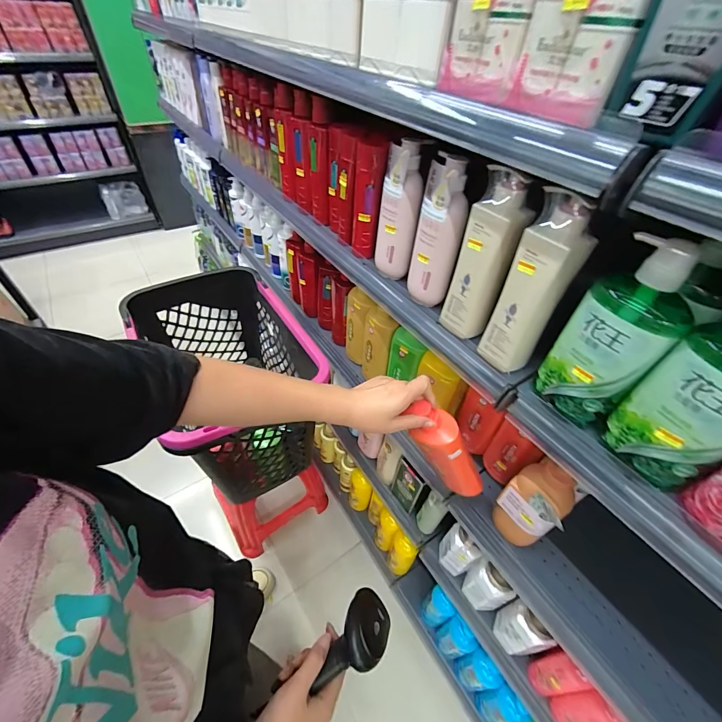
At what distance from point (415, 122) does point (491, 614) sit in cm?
100.2

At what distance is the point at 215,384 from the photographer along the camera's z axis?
40.1 centimetres

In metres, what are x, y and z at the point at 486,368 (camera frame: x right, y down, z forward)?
(0.182, 0.010, 0.499)

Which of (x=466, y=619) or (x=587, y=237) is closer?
(x=587, y=237)

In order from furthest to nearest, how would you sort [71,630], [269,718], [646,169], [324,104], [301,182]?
[301,182] > [324,104] > [269,718] > [646,169] > [71,630]

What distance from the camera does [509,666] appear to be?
30.26 inches

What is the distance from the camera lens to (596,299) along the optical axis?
1.189ft

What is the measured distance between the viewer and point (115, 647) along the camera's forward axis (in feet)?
0.85

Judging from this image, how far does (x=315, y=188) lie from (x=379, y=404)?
1.723 feet

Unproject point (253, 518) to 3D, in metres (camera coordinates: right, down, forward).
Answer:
(-0.373, 0.547, 1.194)

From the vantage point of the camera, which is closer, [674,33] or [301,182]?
[674,33]

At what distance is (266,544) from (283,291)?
966 mm

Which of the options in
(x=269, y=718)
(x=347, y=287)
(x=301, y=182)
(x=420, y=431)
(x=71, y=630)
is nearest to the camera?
(x=71, y=630)

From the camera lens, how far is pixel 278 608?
1198 millimetres

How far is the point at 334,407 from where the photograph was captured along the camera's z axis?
462 millimetres

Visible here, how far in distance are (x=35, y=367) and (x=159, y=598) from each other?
25.2 cm

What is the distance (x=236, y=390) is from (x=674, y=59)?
0.47m

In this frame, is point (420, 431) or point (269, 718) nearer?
point (269, 718)

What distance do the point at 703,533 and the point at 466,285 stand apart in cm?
36.3

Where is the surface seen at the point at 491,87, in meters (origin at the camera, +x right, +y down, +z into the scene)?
(0.132, -0.276, 0.348)

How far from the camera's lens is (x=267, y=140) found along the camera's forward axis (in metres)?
0.86

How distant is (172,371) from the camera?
14.33 inches

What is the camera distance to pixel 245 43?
2.446ft
